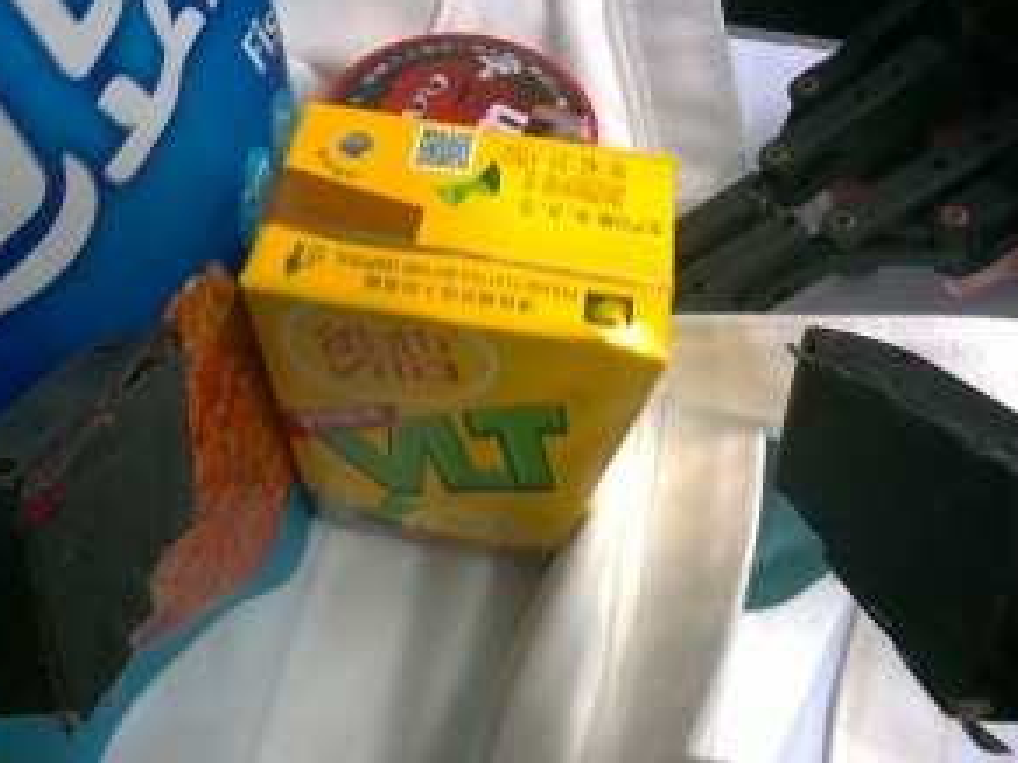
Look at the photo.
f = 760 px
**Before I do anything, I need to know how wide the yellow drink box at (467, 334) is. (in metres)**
0.063 m or so.

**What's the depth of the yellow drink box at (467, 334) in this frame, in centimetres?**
That's 11.2 cm.

